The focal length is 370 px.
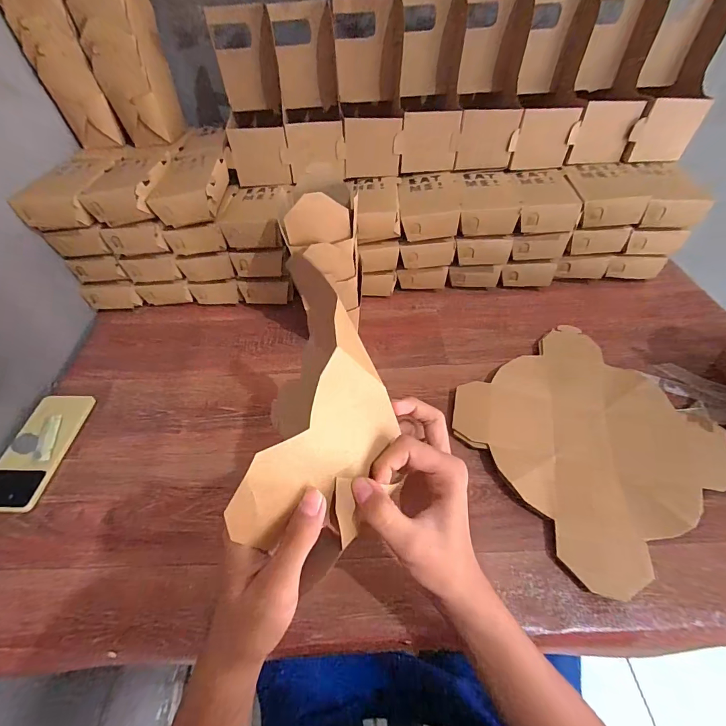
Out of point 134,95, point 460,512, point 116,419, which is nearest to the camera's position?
point 460,512

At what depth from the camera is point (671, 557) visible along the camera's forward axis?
391mm

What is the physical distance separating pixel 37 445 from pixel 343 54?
0.724 metres

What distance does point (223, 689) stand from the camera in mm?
228

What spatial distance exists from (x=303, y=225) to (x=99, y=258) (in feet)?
1.250

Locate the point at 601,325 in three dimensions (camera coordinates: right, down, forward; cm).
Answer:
(38.7, -6.2, 61.3)

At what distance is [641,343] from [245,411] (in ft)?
1.971

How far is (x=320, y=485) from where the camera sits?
24.3cm

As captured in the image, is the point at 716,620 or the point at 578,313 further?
the point at 578,313

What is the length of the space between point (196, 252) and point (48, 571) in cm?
45.0

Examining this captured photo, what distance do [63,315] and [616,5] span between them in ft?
3.358

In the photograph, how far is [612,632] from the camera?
14.32 inches

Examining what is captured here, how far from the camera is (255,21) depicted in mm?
540

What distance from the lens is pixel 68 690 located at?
603 mm

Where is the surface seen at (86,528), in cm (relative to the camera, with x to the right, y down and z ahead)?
(-31.4, 18.8, 42.9)

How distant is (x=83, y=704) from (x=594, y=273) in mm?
1124

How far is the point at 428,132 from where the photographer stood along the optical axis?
1.941ft

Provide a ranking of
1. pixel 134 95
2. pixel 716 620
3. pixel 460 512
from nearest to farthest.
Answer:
pixel 460 512 → pixel 716 620 → pixel 134 95

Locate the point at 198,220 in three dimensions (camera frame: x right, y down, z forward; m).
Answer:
(-0.244, -0.212, 0.544)

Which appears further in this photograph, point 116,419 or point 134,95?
point 134,95

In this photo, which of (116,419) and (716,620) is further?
(116,419)

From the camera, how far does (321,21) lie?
54.4 centimetres

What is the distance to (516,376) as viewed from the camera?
1.719ft
